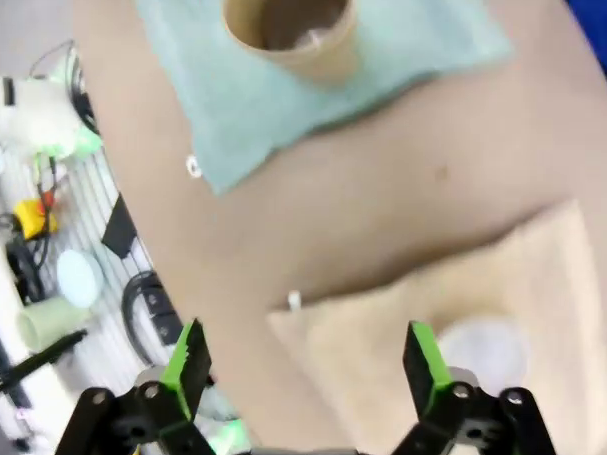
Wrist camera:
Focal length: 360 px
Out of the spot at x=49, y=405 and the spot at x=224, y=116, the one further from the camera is the spot at x=49, y=405.
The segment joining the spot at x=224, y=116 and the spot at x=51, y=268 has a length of 23.6 inches.
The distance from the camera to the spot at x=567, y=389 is 13.2 inches.
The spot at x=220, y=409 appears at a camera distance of 24.9 inches.
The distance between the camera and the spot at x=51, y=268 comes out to 26.3 inches.
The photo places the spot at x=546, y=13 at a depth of 11.3 inches.
